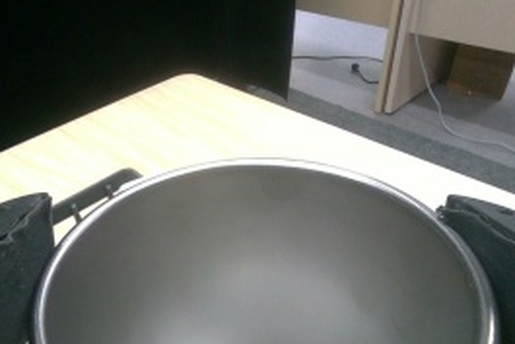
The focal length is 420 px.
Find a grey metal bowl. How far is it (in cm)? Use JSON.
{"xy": [263, 288], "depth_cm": 12.2}
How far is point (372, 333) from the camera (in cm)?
10.1
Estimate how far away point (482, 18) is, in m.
1.311
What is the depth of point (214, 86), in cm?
53.3
